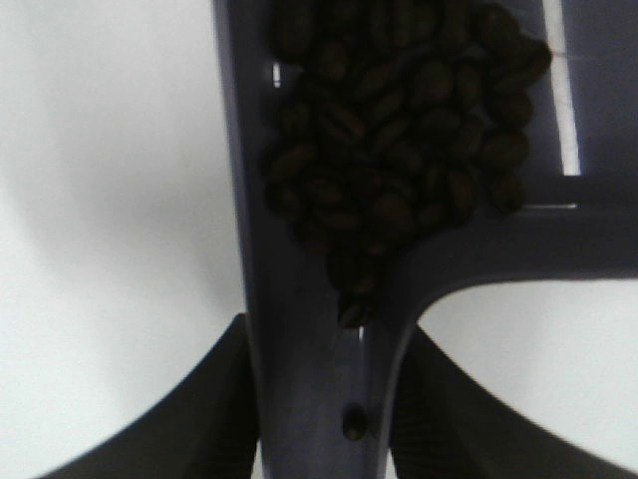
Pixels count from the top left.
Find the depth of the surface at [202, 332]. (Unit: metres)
It's about 0.141 m away.

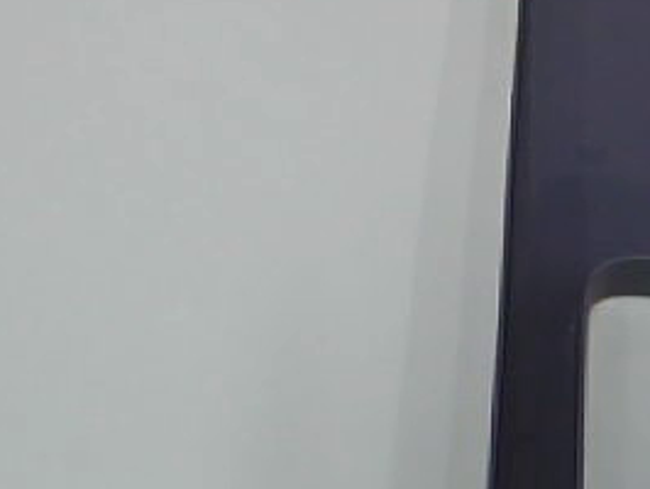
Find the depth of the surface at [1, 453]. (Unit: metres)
It's about 0.402 m away.

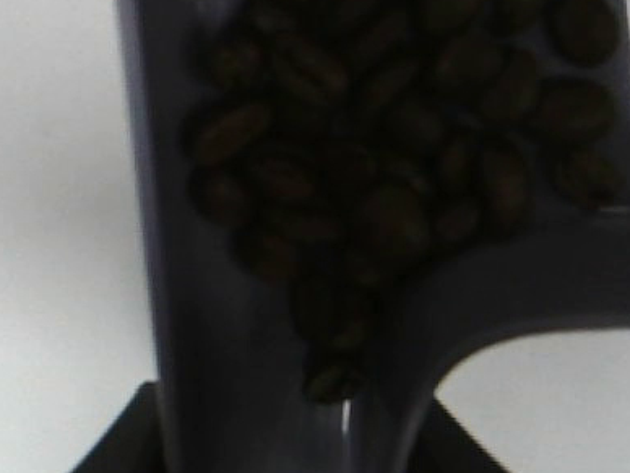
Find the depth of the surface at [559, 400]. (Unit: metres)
It's about 0.135 m away.

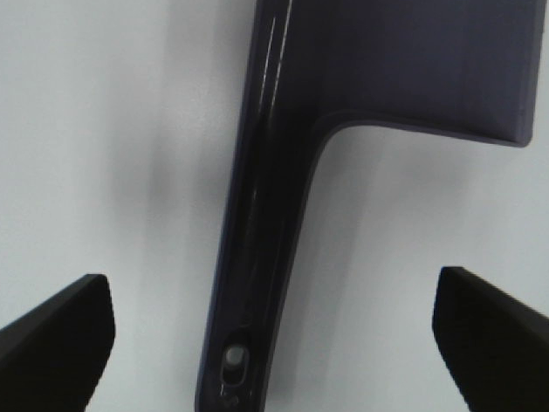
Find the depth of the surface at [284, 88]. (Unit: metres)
It's about 0.152 m away.

